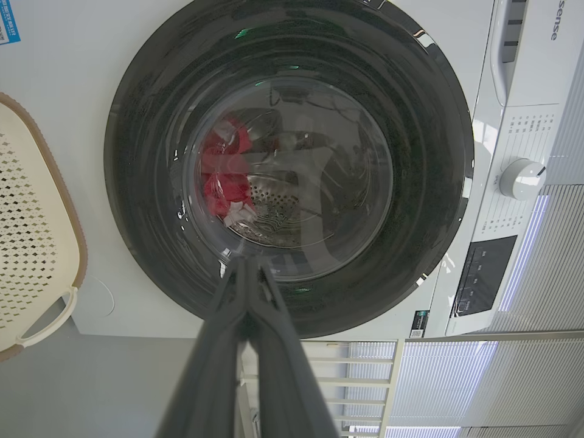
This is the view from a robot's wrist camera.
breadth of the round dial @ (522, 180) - 0.052 metres.
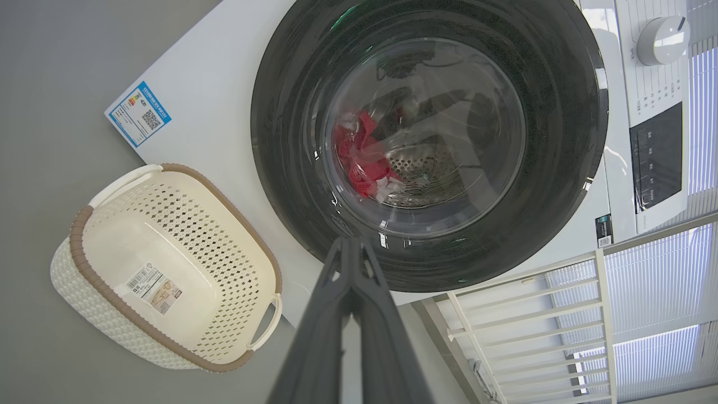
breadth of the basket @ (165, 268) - 0.279 metres.
